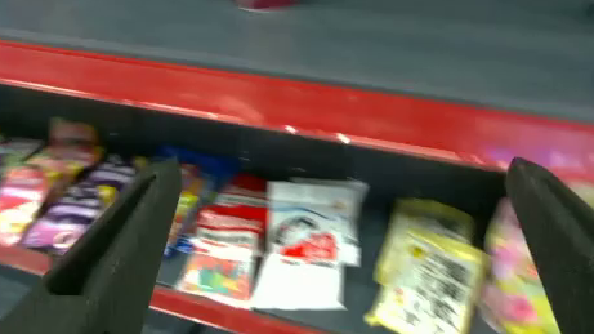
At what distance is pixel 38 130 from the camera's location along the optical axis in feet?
3.42

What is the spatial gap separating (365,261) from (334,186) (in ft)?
0.47

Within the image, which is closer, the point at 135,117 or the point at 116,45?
the point at 116,45

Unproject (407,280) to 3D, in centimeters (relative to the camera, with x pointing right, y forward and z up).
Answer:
(17.3, 64.6, -17.7)

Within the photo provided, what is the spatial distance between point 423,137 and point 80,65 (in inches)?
12.21

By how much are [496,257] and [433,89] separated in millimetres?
346

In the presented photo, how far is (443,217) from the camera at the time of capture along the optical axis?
748mm

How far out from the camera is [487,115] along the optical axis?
298 millimetres

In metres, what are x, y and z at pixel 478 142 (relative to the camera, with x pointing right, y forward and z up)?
(0.132, 0.306, 0.017)

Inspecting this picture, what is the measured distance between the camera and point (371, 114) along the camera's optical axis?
0.32 m

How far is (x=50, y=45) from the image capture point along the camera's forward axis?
0.41m

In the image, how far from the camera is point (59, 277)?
0.08m

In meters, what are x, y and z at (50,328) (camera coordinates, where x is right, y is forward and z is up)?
(-0.041, 0.071, -0.027)

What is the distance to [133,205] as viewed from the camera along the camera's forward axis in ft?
0.34

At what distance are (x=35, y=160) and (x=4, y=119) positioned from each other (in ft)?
0.81

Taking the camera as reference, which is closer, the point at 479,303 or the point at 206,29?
the point at 206,29

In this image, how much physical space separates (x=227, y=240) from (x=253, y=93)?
1.328 feet

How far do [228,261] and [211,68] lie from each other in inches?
15.94

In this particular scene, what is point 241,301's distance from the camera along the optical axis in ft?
2.15

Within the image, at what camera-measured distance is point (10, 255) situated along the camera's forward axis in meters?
0.78

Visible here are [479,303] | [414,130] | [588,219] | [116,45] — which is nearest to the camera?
[588,219]

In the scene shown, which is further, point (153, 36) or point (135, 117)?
point (135, 117)

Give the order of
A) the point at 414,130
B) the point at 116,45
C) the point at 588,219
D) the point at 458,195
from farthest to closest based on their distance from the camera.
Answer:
1. the point at 458,195
2. the point at 116,45
3. the point at 414,130
4. the point at 588,219
